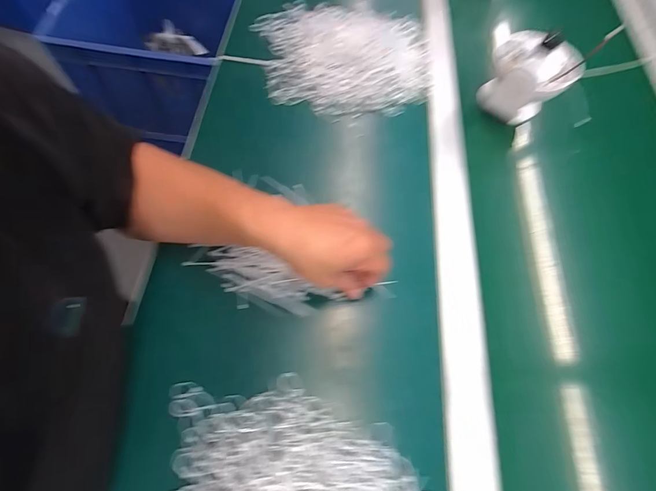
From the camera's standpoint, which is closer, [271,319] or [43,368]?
[43,368]

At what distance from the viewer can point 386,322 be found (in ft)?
1.226

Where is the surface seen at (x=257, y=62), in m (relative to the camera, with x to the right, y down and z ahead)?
(-0.112, -0.293, 0.531)

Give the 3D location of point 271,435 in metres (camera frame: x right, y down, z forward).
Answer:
(-0.054, 0.179, 0.314)

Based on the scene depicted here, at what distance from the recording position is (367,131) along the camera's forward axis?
49.5 centimetres

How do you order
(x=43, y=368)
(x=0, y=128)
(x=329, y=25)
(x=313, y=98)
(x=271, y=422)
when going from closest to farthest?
(x=0, y=128) → (x=43, y=368) → (x=271, y=422) → (x=313, y=98) → (x=329, y=25)

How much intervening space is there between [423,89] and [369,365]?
435mm

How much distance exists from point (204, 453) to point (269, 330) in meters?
0.124

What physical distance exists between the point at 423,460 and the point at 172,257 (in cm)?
33.7

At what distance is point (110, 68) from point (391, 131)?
0.709 m

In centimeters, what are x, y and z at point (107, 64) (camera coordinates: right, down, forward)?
(-50.9, -41.7, 76.7)

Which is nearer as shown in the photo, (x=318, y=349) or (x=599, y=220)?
(x=318, y=349)

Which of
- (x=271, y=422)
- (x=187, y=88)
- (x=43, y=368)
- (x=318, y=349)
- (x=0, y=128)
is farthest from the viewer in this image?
(x=187, y=88)

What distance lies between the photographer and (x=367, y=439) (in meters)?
0.317

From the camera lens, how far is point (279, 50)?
542mm

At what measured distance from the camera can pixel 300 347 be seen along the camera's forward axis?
357mm

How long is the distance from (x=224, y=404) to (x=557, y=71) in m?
0.619

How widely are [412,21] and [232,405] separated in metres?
0.663

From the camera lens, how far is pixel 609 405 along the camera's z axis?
0.798 meters

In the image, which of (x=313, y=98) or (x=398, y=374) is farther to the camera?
(x=313, y=98)

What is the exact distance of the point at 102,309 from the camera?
28.9 centimetres

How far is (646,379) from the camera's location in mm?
779

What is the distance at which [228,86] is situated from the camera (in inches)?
19.83
